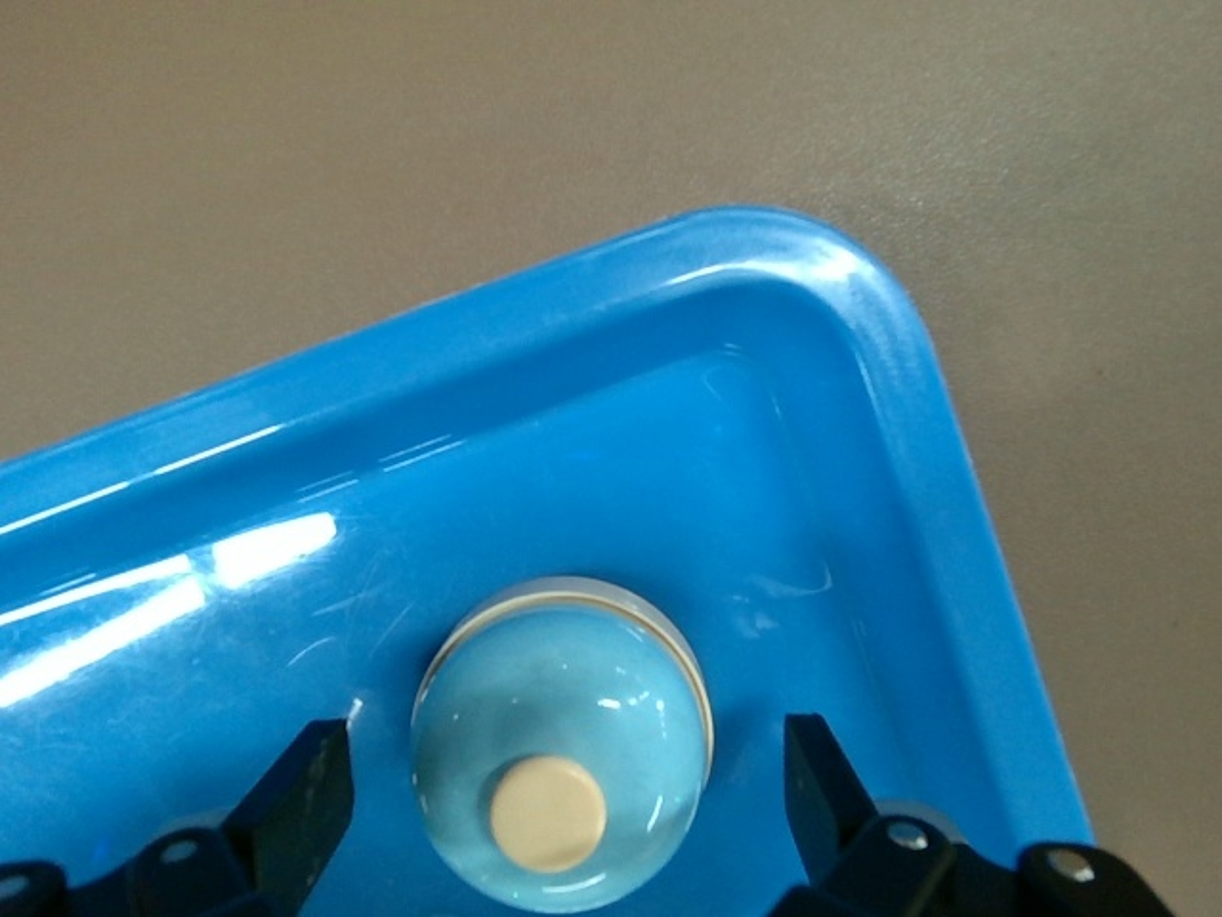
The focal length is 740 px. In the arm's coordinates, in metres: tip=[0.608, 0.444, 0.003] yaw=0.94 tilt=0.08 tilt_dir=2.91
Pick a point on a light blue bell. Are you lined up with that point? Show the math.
Light blue bell: pixel (573, 688)
Where the gripper would land: (566, 730)
Offset right in the image ≈ 0.004 m
Offset up in the image ≈ 0.019 m
Image right, in the arm's axes = (cos(yaw), sin(yaw)) = (cos(0.94), sin(0.94)) = (0.590, 0.808)
Image up, in the arm's axes = (-sin(yaw), cos(yaw)) = (-0.808, 0.590)
Move = offset right × image right + offset up × image up = 0.004 × (0.590, 0.808) + 0.019 × (-0.808, 0.590) = (-0.013, 0.014) m
Target = tip + move = (0.608, 0.444) + (-0.013, 0.014) = (0.595, 0.458) m
Distance to move = √((-0.013)² + 0.014²) = 0.019 m
Lined up (within 0.02 m)? 0.019 < 0.02, so yes
